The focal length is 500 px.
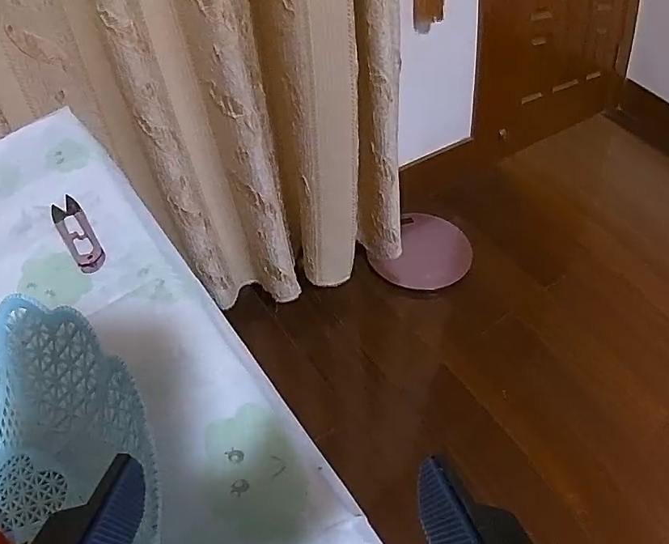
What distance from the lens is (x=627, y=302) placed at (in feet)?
3.796

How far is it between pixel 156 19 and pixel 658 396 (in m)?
1.255

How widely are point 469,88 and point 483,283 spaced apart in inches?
21.13

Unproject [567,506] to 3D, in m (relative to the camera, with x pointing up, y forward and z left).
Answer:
(-0.439, 0.824, -0.474)

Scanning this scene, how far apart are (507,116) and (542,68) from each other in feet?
0.725

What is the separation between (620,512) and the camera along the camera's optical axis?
800mm

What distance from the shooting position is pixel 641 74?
169.6cm

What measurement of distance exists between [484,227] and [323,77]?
28.77 inches

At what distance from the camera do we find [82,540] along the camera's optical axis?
0.234 feet

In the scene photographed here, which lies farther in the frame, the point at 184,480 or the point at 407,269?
the point at 407,269

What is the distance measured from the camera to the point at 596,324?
1115mm

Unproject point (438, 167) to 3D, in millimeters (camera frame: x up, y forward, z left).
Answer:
(305, 1394, -302)

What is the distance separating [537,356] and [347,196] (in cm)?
55.8

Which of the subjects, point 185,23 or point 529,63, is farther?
point 529,63

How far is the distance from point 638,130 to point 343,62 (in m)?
1.611

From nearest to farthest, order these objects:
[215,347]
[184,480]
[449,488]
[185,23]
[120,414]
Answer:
1. [449,488]
2. [120,414]
3. [184,480]
4. [215,347]
5. [185,23]

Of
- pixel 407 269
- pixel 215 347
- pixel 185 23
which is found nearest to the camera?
pixel 215 347

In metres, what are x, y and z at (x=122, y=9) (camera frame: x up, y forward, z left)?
(0.377, 0.579, 0.279)

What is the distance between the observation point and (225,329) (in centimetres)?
26.4

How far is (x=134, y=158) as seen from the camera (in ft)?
2.616

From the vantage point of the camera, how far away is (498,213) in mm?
1389

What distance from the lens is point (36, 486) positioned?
7.29 inches

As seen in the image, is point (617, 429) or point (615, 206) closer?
point (617, 429)
